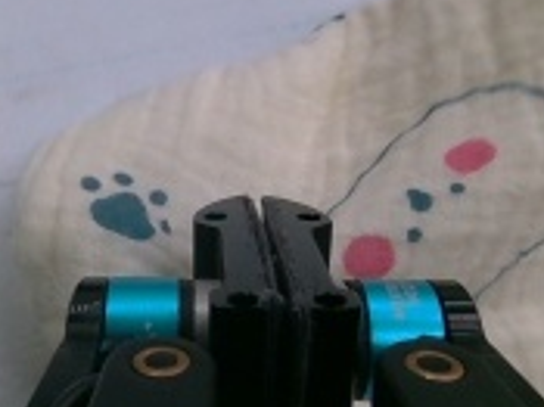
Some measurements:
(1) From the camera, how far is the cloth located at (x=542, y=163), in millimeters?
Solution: Looks like 131 millimeters.
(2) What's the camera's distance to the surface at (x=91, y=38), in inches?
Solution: I'd estimate 6 inches.
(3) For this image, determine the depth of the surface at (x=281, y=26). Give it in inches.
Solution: 7 inches, roughly.
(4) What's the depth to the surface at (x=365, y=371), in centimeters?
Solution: The surface at (x=365, y=371) sits about 8 centimeters away.
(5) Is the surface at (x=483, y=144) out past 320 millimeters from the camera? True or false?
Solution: False.
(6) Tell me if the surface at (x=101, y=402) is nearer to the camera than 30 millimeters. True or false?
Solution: False.
